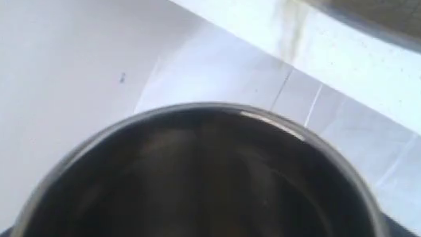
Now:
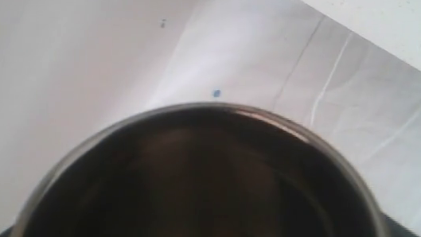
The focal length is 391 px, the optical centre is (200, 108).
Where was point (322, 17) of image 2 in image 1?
[292, 68]
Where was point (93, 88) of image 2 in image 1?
[43, 156]
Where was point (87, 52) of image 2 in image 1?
[36, 116]
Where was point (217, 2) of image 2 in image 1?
[181, 56]
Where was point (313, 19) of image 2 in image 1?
[282, 72]
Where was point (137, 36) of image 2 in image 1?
[93, 96]
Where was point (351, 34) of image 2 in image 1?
[322, 84]
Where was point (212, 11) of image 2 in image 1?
[176, 66]
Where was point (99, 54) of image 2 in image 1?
[51, 117]
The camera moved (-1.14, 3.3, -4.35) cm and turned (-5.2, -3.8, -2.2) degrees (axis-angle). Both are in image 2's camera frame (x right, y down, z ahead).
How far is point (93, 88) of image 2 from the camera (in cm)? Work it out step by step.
Match in image 1: (43, 156)
Lens distortion: small
Corrected for the turn = (43, 156) rotated by (5.2, 3.8, 2.2) degrees = (72, 114)
Shift in y = 114 - 88 = 26 px
Pixels from centre = 114 - 108 = 6 px
Depth = (focal length * move down - pixels from centre * move ahead) / shift = (391 * 3.3 - 6 * (-4.35)) / 26 = (1290.3 - (-26.1)) / 26 = 1316.4 / 26 = 50.6 cm
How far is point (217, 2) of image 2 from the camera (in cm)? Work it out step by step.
Match in image 1: (181, 56)
Lens distortion: small
Corrected for the turn = (181, 56) rotated by (5.2, 3.8, 2.2) degrees = (210, 19)
Shift in y = 19 - 2 = 17 px
Pixels from centre = 19 - 108 = -89 px
Depth = (focal length * move down - pixels from centre * move ahead) / shift = (391 * 3.3 - (-89) * (-4.35)) / 17 = (1290.3 - 387.15) / 17 = 903.15 / 17 = 53.1 cm
